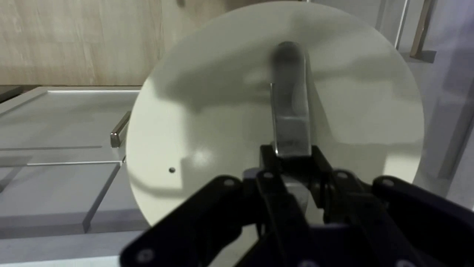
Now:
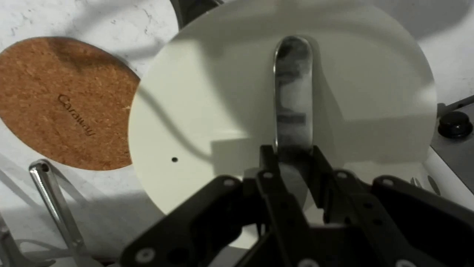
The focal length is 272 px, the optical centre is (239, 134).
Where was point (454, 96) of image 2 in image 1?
out of view
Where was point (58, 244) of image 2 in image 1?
out of view
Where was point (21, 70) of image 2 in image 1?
out of view
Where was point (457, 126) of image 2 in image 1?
out of view
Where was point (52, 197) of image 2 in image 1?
out of view
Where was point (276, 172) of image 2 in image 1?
on the gripper
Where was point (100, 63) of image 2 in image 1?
out of view
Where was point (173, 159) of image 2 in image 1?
moved
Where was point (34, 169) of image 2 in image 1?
out of view
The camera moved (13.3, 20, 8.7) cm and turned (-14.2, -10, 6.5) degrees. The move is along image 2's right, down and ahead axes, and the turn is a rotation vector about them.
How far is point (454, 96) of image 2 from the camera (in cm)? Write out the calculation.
In image 1: out of view, so can't triangulate
Depth ≈ 32.3 cm
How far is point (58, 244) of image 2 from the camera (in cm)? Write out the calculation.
In image 1: out of view, so can't triangulate
Depth ≈ 49.3 cm
